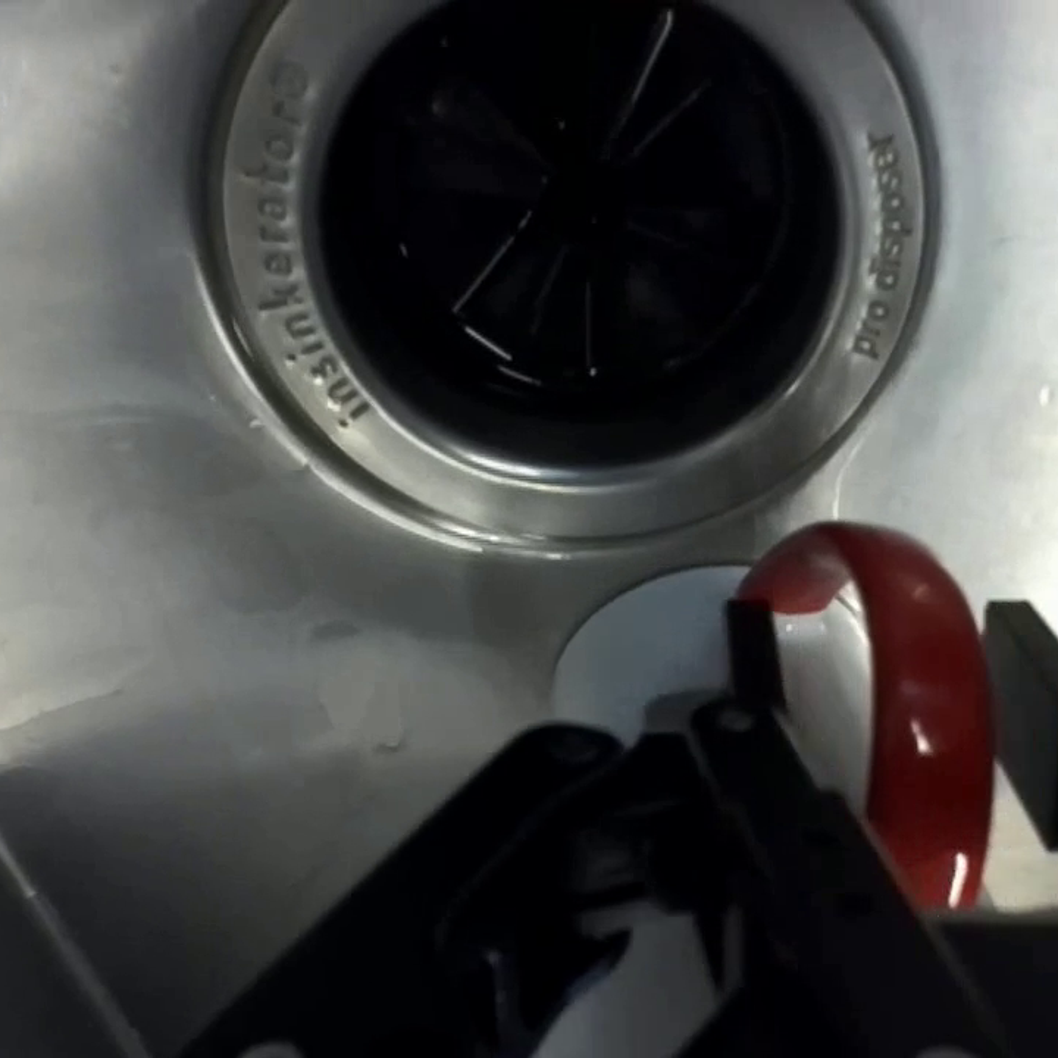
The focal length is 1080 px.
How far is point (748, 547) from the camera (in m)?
0.217
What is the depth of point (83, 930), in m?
0.272
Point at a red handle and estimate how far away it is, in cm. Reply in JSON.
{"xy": [932, 695], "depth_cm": 13.5}
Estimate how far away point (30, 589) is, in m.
0.206
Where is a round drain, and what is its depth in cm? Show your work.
Position in the image: (572, 210)
Edge pixels: (219, 271), (922, 271)
Span in the image = 922 - 219 = 703 px
Actual span ≈ 11.5 cm
Distance from the camera = focal length * actual span / span in the image = 1080 * 11.5 / 703 = 17.7 cm
